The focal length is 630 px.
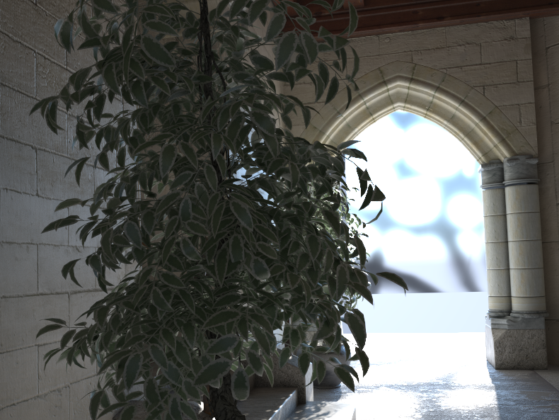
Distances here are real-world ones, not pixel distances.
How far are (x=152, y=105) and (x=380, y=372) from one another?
4.34 meters

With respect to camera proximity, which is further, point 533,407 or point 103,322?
point 533,407

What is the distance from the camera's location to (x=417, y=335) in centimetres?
801

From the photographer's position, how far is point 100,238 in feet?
6.79

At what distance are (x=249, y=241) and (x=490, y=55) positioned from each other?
4933 millimetres

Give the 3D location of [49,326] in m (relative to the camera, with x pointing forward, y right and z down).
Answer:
(1.35, -0.51, 0.26)

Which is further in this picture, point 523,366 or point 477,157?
point 477,157

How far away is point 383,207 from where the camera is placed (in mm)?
7409

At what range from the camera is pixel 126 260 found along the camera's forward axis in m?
1.23

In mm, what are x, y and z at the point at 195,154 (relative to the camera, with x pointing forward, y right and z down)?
(1121, -150, -100)

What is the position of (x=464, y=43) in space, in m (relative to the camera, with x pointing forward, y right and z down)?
(5.55, 1.59, -1.43)

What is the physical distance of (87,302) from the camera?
196 centimetres

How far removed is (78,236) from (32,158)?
32 cm

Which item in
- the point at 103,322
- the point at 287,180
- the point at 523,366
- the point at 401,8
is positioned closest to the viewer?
the point at 103,322

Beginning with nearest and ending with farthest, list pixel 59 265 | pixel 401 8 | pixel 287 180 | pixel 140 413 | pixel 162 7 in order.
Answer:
pixel 162 7 → pixel 287 180 → pixel 59 265 → pixel 140 413 → pixel 401 8

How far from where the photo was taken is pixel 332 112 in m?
5.72

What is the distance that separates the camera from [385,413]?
3723 millimetres

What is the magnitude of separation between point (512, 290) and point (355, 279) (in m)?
4.49

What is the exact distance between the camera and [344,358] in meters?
4.54

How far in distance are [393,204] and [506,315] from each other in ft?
7.52

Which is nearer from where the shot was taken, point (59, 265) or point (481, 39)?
point (59, 265)

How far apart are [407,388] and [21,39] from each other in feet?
12.1

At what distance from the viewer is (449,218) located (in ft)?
23.8
